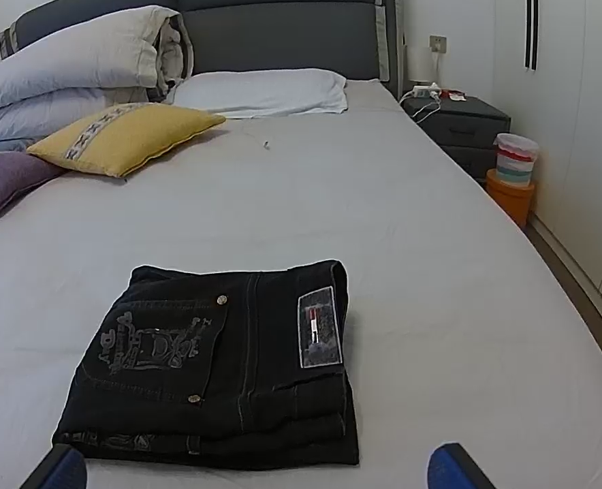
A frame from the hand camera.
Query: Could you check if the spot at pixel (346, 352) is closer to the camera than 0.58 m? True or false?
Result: true
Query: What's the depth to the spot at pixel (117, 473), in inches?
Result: Around 12 in.
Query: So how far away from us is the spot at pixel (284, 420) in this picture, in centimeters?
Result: It's roughly 35 cm from the lens.
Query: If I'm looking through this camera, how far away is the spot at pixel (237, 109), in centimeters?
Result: I'd estimate 162 cm.
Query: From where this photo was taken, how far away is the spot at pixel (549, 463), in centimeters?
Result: Roughly 31 cm from the viewpoint.
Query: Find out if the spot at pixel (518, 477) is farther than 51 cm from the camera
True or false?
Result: false
